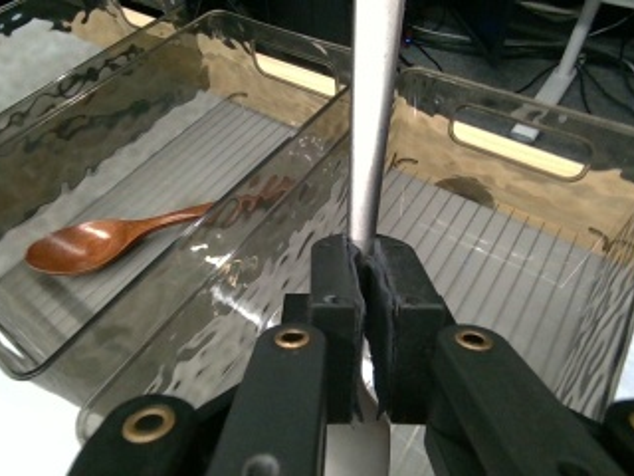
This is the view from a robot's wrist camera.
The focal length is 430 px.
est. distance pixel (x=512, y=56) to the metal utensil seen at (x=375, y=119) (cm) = 168.1
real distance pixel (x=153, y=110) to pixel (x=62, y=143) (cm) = 7.6
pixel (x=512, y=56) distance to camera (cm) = 149.8
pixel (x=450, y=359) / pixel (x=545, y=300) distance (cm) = 21.3
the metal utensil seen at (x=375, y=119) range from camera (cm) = 8.3
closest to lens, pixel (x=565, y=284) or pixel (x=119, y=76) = pixel (x=565, y=284)
